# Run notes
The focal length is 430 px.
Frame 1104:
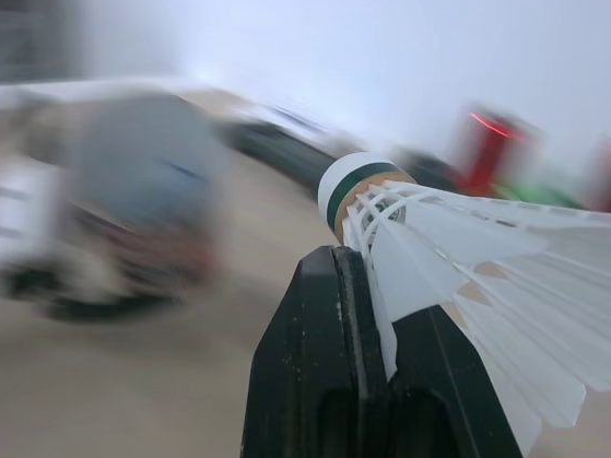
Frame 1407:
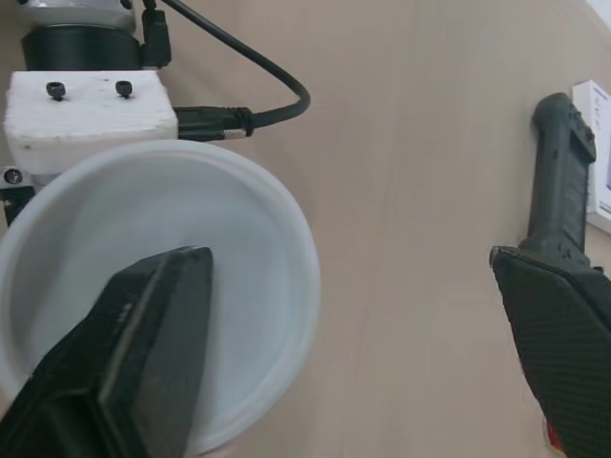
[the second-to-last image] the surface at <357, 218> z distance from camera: 97 mm
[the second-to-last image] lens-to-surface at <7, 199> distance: 199 mm
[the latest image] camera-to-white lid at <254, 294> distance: 103 mm
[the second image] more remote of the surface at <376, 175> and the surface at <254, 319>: The surface at <376, 175>
